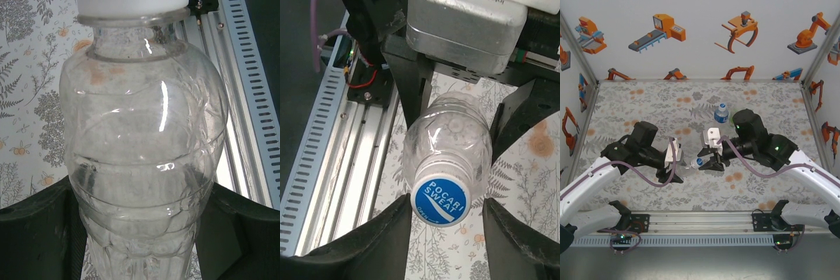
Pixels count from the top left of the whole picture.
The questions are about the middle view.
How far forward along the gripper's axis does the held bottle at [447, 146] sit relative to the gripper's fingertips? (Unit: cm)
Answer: 2.8
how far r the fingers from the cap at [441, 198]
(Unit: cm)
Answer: 2.0
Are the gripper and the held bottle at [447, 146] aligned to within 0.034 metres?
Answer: Yes.
